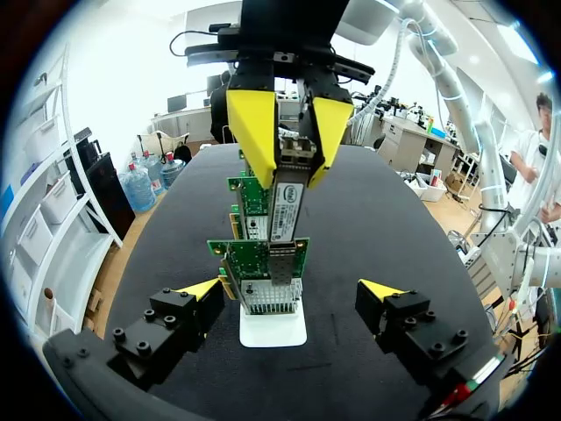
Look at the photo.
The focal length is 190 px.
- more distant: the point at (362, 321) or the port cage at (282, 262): The point at (362, 321).
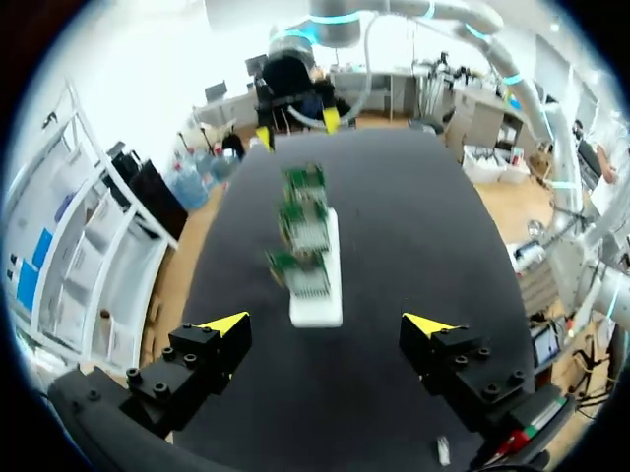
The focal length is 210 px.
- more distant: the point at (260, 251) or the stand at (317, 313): The point at (260, 251).
